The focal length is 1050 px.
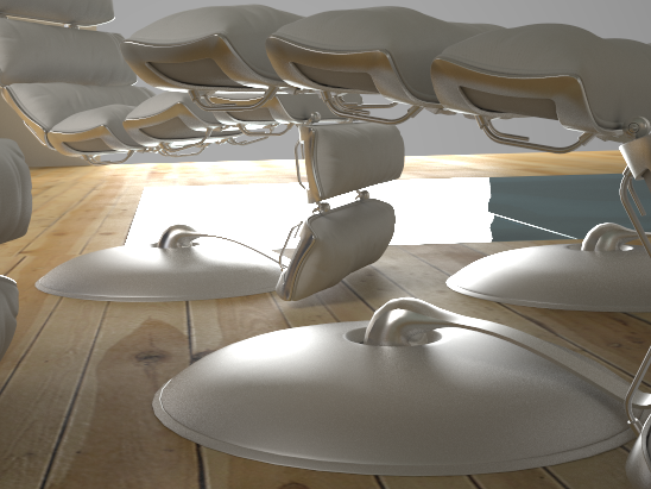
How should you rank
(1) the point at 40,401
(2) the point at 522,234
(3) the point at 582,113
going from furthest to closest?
1. (2) the point at 522,234
2. (1) the point at 40,401
3. (3) the point at 582,113

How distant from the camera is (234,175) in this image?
5705 mm

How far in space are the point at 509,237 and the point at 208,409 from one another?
1722mm

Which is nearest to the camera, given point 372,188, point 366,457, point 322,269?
point 366,457

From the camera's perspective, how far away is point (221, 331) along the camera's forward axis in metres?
1.59

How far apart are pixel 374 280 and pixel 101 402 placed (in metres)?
0.93

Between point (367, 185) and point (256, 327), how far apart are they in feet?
1.53

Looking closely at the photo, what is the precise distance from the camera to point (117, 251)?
206cm

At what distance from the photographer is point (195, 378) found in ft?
3.86

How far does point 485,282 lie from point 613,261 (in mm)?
216

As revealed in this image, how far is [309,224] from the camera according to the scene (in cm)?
176

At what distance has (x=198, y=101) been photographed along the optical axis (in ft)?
3.61

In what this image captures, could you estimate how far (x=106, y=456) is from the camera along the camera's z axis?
101 cm

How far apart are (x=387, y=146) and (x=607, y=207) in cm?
163

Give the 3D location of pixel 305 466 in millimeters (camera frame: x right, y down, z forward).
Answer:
(-19, 200, 980)

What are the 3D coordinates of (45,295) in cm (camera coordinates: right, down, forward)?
(-51, 10, 192)

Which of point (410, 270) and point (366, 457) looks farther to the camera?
point (410, 270)

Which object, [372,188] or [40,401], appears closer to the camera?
[40,401]

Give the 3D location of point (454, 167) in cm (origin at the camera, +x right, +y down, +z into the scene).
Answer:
(73, -44, 608)

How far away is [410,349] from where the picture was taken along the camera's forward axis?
1160 mm

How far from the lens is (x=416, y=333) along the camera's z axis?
1.19 m

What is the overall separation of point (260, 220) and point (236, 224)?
114 millimetres

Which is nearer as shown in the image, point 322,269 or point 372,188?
point 322,269
